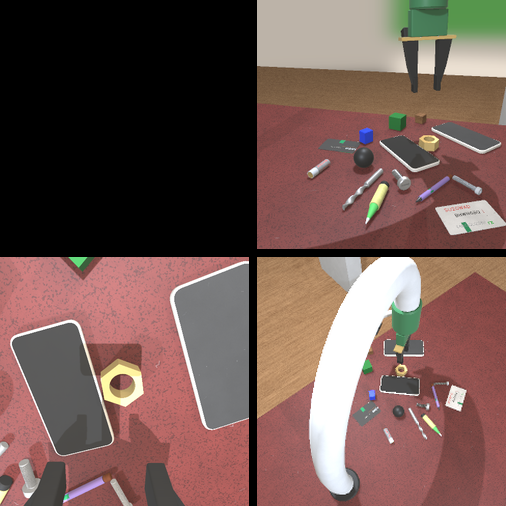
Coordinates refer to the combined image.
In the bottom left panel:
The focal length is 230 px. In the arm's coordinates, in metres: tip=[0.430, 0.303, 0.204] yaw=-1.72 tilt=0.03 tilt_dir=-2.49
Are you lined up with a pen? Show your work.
Pen: pixel (88, 486)
Where the gripper would land: (104, 389)
Offset right in the picture ≈ -0.018 m
Offset up in the picture ≈ -0.132 m
Picture right, in the arm's axes = (cos(yaw), sin(yaw)) = (cos(-1.72), sin(-1.72)) = (-0.149, -0.989)
Picture up, in the arm's axes = (-sin(yaw), cos(yaw)) = (0.989, -0.149)
Move = offset right × picture right + offset up × picture up = -0.018 × (-0.149, -0.989) + (-0.132) × (0.989, -0.149) = (-0.128, 0.037) m
Goal = tip + move = (0.430, 0.303) + (-0.128, 0.037) = (0.302, 0.340) m
Distance to move = √((-0.128)² + 0.037²) = 0.133 m
Lined up (within 0.02 m)? 0.133 ≥ 0.02, so no
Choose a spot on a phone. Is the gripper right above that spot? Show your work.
Phone: pixel (64, 386)
Where the gripper would land: (104, 389)
Offset right in the picture ≈ -0.040 m
Offset up in the picture ≈ -0.003 m
Picture right, in the arm's axes = (cos(yaw), sin(yaw)) = (cos(-1.72), sin(-1.72)) = (-0.149, -0.989)
Picture up, in the arm's axes = (-sin(yaw), cos(yaw)) = (0.989, -0.149)
Move = offset right × picture right + offset up × picture up = -0.040 × (-0.149, -0.989) + (-0.003) × (0.989, -0.149) = (0.003, 0.040) m
Goal = tip + move = (0.430, 0.303) + (0.003, 0.040) = (0.433, 0.343) m
Distance to move = √(0.003² + 0.040²) = 0.040 m
Lined up (within 0.02 m)? 0.040 ≥ 0.02, so no
